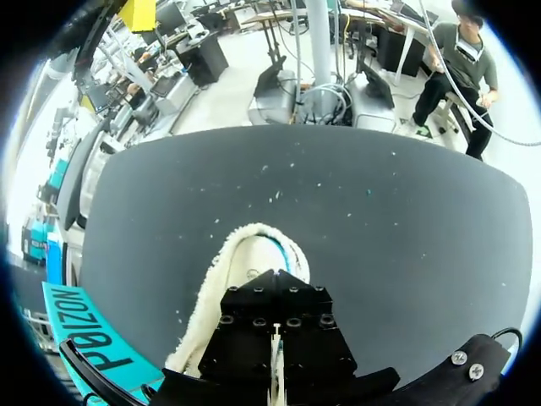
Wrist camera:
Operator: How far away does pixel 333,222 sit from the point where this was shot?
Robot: 166mm, roughly.
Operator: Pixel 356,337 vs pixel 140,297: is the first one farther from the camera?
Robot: No.
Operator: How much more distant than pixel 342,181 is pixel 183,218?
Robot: Something like 27mm.
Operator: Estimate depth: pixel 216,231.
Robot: 188mm.
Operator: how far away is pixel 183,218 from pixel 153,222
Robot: Somewhere around 62mm.
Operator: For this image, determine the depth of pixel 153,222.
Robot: Approximately 214mm.
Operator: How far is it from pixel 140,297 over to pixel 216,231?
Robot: About 172mm.
